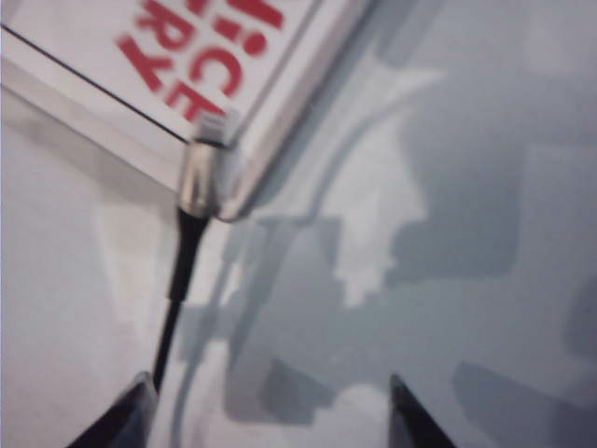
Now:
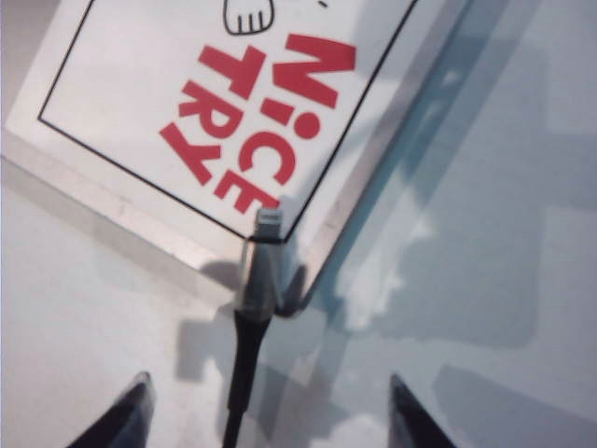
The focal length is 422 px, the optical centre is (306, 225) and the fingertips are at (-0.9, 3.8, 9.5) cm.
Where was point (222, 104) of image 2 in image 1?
[176, 18]
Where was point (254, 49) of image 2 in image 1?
out of view
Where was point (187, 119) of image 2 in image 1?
[143, 32]
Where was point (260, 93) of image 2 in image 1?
[212, 10]
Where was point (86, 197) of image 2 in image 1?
[39, 99]
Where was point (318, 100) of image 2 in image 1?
[265, 19]
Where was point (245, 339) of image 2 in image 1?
[186, 234]
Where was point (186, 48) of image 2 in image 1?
out of view
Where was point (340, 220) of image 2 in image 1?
[281, 136]
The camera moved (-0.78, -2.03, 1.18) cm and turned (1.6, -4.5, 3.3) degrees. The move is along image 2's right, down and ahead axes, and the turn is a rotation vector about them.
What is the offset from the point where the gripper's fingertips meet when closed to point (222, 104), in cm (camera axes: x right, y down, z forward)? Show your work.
Match in image 1: (176, 18)
Lens distortion: small
Corrected for the turn = (176, 18) rotated by (-1.6, 4.5, -3.3) degrees = (202, 43)
Parallax in y = 43 - 104 = -61 px
Pixels from centre = 43 - 225 = -182 px
Depth = (focal length * move down - pixels from centre * move ahead) / parallax = (422 * (-2.03) - (-182) * 1.18) / (-61) = (-856.66 - (-214.76)) / (-61) = -641.9 / (-61) = 10.5 cm
Right of the camera = (x - centre x) * depth / focal length = (222 - 306) * 10.5 / 422 = -2.1 cm
Down from the camera = (y - centre y) * depth / focal length = (104 - 225) * 10.5 / 422 = -3.0 cm
Offset = (right, down, depth) - fingertips = (-2.1, -3.0, 10.5) - (-0.9, 3.8, 9.5) = (-1.2, -6.8, 1.0) cm
Would closing now pinch that exact spot? no
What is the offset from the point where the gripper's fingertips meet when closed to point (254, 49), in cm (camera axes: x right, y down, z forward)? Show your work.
Match in image 1: out of view, so can't triangulate
Depth: about 10.6 cm
Right of the camera = (x - centre x) * depth / focal length = (254 - 306) * 10.6 / 422 = -1.3 cm
Down from the camera = (y - centre y) * depth / focal length = (49 - 225) * 10.6 / 422 = -4.4 cm
Offset = (right, down, depth) - fingertips = (-1.3, -4.4, 10.6) - (-0.9, 3.8, 9.5) = (-0.4, -8.2, 1.1) cm
Would closing now pinch that exact spot? no
